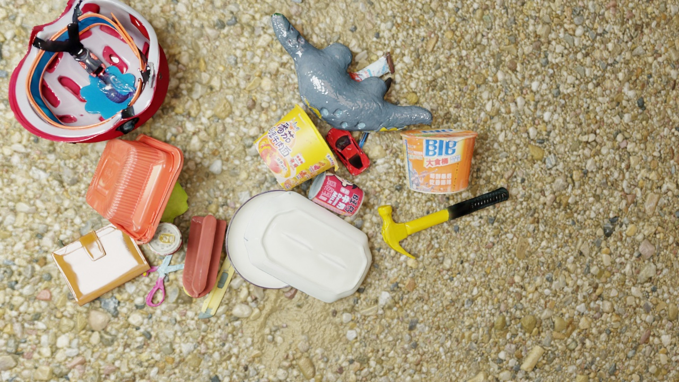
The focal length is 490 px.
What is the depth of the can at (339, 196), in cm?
95.3
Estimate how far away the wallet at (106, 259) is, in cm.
85.6
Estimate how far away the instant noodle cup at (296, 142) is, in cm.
89.3
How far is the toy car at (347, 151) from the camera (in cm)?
96.6
